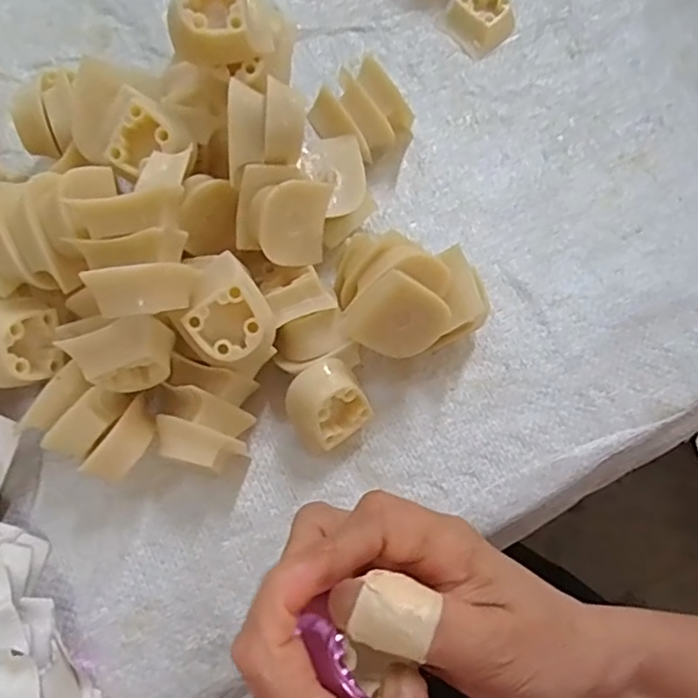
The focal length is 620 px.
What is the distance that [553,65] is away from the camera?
1.358 feet

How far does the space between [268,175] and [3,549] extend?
211 mm

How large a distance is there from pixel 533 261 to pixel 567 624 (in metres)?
0.216

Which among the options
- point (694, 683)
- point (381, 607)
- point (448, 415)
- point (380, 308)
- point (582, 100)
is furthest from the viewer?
point (582, 100)

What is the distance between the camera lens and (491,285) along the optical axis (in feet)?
1.170

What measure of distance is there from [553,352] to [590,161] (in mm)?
128

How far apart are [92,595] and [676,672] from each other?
247 mm

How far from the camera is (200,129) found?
0.329 metres

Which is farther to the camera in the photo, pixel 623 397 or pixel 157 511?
pixel 623 397

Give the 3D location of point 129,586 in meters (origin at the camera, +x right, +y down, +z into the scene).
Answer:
(-0.105, 0.114, 0.280)

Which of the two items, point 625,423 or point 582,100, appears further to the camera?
point 582,100

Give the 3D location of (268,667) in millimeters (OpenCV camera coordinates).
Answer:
(-22, 90, 164)

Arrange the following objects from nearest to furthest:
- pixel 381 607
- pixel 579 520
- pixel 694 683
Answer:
pixel 381 607
pixel 694 683
pixel 579 520

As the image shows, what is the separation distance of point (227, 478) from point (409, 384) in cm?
10.7

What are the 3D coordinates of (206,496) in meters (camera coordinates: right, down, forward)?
(-0.071, 0.075, 0.298)

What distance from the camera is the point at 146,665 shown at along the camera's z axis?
0.266 meters

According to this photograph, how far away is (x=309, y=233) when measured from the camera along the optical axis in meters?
0.312

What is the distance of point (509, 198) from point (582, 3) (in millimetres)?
159

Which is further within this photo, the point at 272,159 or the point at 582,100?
the point at 582,100

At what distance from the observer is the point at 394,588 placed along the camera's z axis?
18.0 centimetres

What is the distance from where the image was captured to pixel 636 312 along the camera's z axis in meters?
0.352

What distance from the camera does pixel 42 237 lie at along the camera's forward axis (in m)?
0.253

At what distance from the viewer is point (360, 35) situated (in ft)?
1.356
